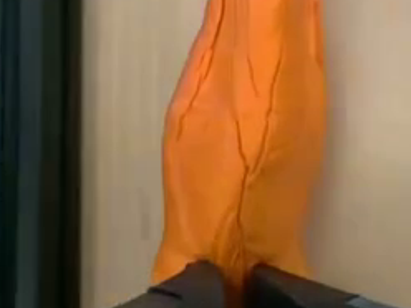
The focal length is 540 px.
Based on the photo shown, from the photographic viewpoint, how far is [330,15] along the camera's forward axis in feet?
0.448

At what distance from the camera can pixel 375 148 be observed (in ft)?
0.424

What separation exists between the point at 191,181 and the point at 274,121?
0.021 meters

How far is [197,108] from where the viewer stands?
0.368ft

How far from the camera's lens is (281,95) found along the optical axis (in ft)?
0.357

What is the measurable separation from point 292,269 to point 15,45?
0.325 ft

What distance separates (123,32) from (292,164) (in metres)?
0.071

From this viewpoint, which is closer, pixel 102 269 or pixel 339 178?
pixel 339 178

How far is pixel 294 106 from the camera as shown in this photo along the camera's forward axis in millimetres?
112

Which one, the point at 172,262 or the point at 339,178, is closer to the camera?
the point at 172,262

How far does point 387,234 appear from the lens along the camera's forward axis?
0.126 metres

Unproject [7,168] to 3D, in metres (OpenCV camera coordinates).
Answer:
(-0.056, 0.004, 0.151)

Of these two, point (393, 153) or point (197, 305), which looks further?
point (393, 153)

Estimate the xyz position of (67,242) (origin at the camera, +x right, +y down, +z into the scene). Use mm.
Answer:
(-40, 26, 154)

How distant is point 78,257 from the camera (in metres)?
0.154

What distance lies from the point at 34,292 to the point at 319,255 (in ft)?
0.254

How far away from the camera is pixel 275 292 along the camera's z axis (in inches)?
3.26
